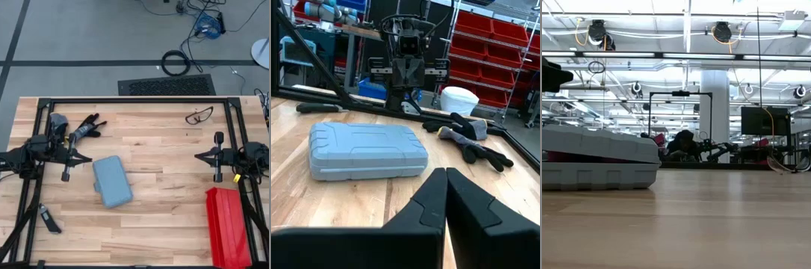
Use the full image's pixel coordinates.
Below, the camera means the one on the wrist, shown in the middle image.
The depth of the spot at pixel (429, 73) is 56.4 centimeters.
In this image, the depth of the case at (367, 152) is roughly 38.3 centimeters.
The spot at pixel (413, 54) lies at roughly 53.5 centimeters from the camera.
